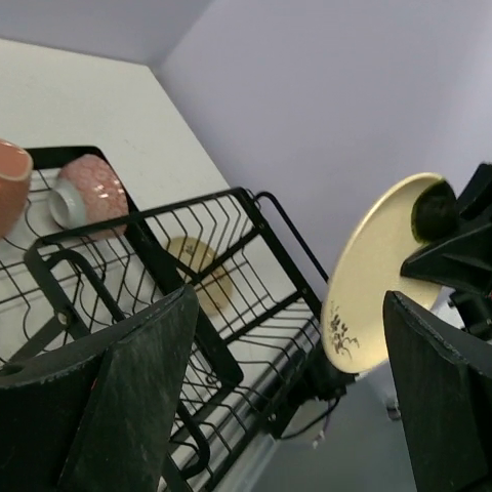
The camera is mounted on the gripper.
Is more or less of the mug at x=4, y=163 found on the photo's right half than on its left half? less
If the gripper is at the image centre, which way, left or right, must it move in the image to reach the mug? left
